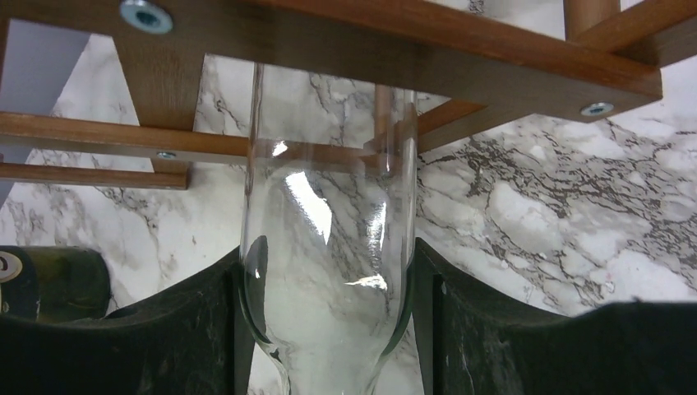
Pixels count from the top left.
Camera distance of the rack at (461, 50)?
7cm

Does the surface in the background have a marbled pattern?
Yes, it does.

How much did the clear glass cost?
The photo can't show what the glass cost, so I can't tell.

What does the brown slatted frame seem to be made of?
It seems to be made of wood.

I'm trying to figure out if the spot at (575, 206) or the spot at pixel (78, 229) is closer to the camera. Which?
The spot at (575, 206)

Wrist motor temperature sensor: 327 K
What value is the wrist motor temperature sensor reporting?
327 K

